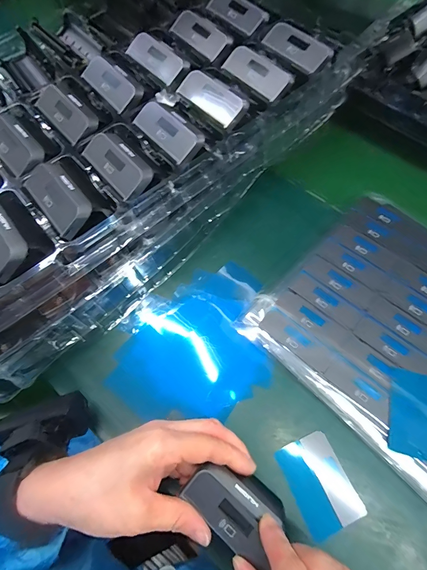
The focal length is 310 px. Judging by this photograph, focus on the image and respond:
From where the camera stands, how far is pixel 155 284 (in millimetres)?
342

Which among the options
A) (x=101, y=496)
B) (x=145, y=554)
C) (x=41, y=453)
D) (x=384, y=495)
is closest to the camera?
(x=101, y=496)

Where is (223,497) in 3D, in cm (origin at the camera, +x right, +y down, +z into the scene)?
(0.7, 14.8, 21.5)

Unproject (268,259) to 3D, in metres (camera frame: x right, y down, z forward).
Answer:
(0.064, -0.030, 0.356)

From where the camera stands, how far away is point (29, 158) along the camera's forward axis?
0.278m

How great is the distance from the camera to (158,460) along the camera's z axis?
0.672ft

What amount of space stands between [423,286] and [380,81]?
1.039 feet

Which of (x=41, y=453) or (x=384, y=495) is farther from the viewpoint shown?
(x=384, y=495)

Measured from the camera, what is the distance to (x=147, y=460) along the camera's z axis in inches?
7.99

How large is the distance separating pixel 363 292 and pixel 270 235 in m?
0.121

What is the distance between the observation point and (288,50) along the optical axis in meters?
0.328

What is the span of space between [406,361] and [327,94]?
0.937 ft

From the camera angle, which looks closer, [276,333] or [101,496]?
[101,496]

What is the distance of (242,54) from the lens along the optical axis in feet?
1.047

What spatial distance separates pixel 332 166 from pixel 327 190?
0.148 feet

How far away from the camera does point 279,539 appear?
0.193 m

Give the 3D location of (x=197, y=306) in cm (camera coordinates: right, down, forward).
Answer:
(-1.7, 2.2, 33.0)

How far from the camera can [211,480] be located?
0.717ft

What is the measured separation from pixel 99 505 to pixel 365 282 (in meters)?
0.298

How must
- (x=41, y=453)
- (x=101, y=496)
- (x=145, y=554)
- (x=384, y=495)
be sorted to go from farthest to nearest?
(x=145, y=554) → (x=384, y=495) → (x=41, y=453) → (x=101, y=496)

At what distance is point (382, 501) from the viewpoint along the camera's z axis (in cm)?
26.1

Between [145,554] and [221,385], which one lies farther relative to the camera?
[145,554]

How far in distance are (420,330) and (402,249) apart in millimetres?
89
